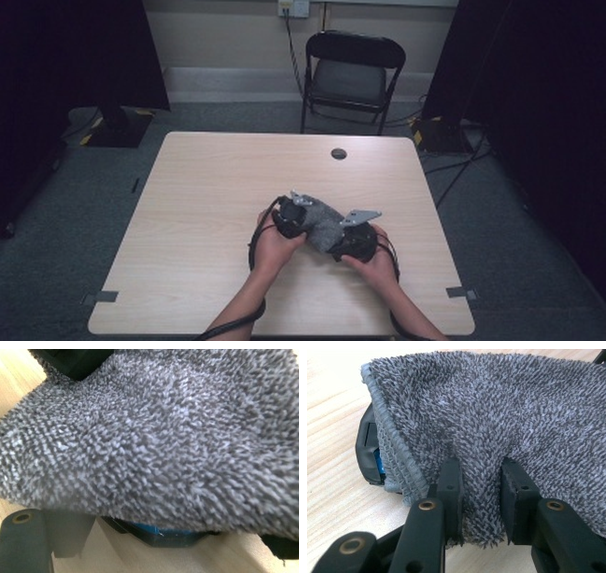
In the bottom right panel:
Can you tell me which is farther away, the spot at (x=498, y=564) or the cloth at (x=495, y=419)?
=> The spot at (x=498, y=564), by depth.
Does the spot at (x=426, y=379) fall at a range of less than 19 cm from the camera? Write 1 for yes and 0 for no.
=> 1
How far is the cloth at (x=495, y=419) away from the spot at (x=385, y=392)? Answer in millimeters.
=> Close to 53 mm.
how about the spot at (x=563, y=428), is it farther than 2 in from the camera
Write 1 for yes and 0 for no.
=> 1
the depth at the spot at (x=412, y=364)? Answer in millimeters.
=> Its depth is about 98 mm.
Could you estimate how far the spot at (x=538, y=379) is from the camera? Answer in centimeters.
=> Somewhere near 10 cm.
